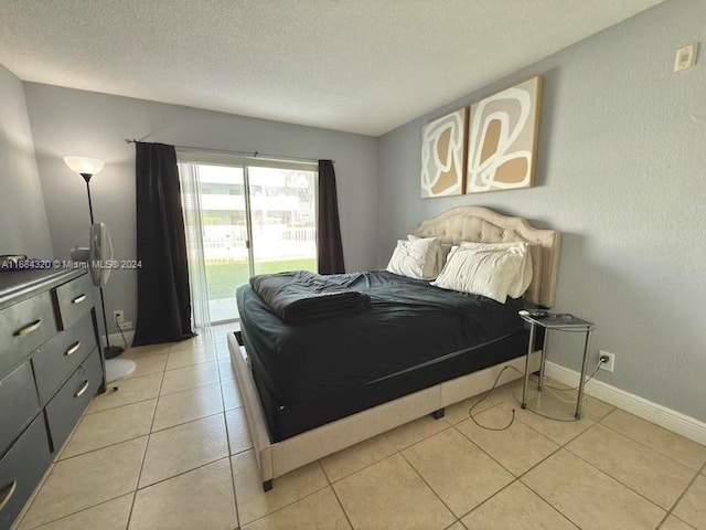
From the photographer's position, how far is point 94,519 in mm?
1164

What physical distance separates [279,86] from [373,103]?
945 millimetres

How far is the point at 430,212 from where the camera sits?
3.23 meters

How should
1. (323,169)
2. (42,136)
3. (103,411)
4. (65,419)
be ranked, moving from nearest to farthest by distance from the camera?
(65,419) → (103,411) → (42,136) → (323,169)

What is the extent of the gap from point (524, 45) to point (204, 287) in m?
3.60

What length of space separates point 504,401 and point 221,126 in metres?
3.65

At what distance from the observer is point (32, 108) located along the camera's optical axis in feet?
7.86

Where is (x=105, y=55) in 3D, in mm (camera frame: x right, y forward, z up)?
(-1762, 1995, 1488)

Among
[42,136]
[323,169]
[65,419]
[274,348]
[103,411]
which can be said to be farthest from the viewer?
[323,169]

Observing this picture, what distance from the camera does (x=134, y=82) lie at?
238 centimetres

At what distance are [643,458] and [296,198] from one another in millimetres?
3679

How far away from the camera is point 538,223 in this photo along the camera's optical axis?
2.21m

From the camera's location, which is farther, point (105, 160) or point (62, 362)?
point (105, 160)

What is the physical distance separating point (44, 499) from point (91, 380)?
2.59 feet

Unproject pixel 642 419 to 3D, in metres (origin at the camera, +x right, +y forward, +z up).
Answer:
(1.79, 1.74, -0.95)

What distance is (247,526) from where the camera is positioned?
1132 mm

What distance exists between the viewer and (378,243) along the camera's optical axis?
13.9ft

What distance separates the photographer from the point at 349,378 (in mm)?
1379

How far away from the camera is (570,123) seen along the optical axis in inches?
77.4

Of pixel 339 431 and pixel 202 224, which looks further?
pixel 202 224

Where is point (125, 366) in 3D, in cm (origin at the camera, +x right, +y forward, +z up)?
(-196, 241, -87)

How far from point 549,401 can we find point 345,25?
2.78 m

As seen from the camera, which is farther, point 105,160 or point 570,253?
point 105,160
